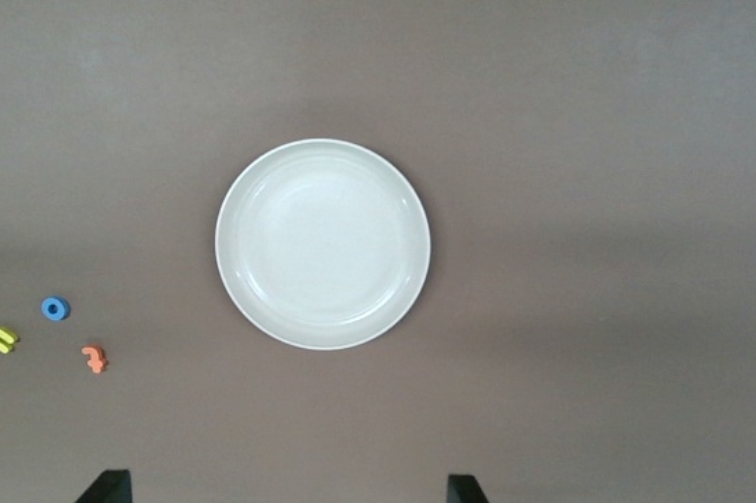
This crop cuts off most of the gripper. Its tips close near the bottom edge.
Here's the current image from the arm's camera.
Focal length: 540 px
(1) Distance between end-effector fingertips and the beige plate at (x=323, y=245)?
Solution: 36.7 cm.
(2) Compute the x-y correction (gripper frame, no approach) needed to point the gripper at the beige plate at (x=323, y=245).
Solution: Right 0.9 cm, up 6.1 cm.
